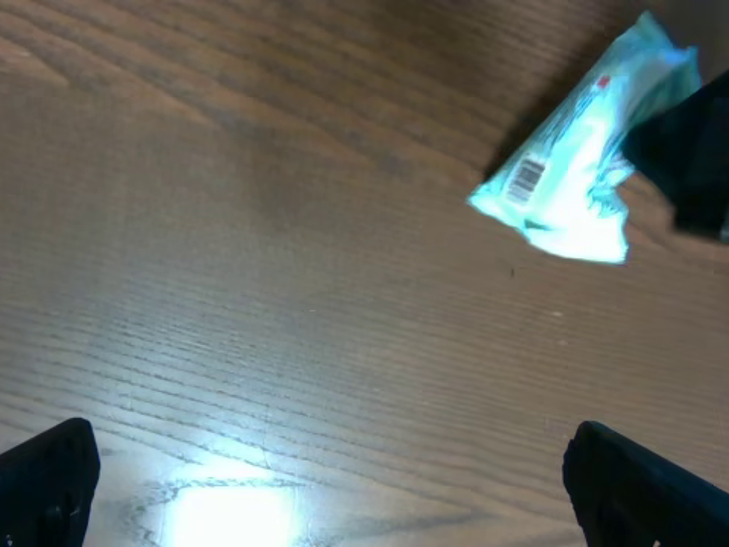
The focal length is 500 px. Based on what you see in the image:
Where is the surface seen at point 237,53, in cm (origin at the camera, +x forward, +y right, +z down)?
(25.0, -6.6, -11.3)

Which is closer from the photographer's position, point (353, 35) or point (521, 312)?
point (353, 35)

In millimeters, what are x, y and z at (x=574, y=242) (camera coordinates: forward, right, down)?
(266, 109, -16)

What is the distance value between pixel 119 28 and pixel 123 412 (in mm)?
198

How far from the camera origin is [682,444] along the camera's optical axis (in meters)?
0.33

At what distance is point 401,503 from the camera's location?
0.949 ft

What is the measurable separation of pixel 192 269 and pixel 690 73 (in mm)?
253

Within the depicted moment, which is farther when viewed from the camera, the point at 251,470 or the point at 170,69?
the point at 251,470

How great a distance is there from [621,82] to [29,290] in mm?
305

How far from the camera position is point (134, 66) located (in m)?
0.24

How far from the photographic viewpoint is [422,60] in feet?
0.89

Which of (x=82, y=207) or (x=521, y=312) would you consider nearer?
(x=82, y=207)

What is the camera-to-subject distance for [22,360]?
0.24 meters

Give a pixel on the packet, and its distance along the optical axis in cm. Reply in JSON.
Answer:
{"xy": [568, 160], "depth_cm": 24.8}

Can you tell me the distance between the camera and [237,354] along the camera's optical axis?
0.26m

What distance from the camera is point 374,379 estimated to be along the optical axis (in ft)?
0.92

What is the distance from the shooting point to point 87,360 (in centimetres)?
24.7

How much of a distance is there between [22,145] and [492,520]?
334 millimetres
